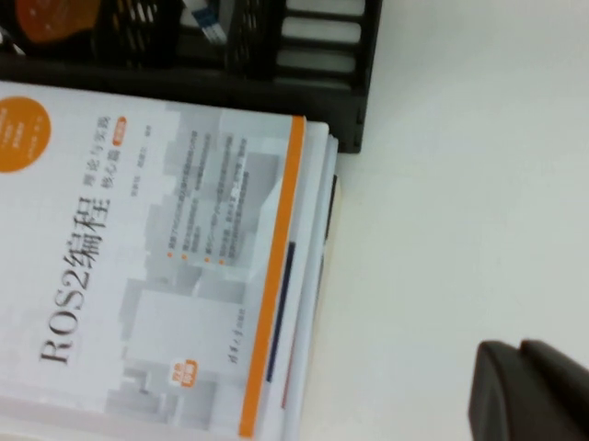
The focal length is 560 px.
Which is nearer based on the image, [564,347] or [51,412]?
[51,412]

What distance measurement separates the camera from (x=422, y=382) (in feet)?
1.231

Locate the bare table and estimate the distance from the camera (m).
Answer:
(442, 231), 0.398 m

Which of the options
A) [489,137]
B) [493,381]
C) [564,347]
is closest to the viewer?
[493,381]

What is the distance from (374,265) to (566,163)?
6.11 inches

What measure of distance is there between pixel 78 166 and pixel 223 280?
0.369 ft

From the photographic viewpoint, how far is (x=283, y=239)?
0.326m

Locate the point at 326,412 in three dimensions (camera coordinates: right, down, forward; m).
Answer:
(0.023, 0.121, 0.376)

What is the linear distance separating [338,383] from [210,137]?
0.184 meters

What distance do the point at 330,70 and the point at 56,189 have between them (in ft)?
0.726

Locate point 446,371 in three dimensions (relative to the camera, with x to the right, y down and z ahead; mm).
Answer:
(103, 93, 376)

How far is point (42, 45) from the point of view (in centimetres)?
38.4

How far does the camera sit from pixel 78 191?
0.335 m

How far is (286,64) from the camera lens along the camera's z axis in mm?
439

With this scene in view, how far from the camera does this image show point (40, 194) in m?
0.335

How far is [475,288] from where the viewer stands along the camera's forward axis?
1.268ft

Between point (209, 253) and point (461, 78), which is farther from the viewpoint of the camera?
point (461, 78)

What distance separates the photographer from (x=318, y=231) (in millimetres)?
358
